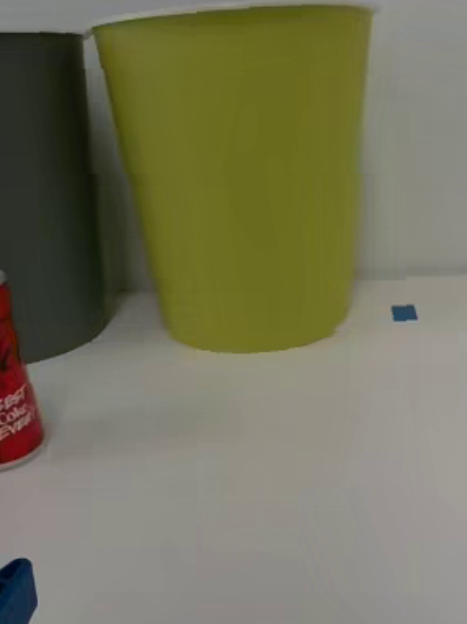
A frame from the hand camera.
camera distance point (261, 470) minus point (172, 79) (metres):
-0.084
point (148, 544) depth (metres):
0.288
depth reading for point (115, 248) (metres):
0.663
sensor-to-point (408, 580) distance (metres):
0.249
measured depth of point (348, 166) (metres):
0.471
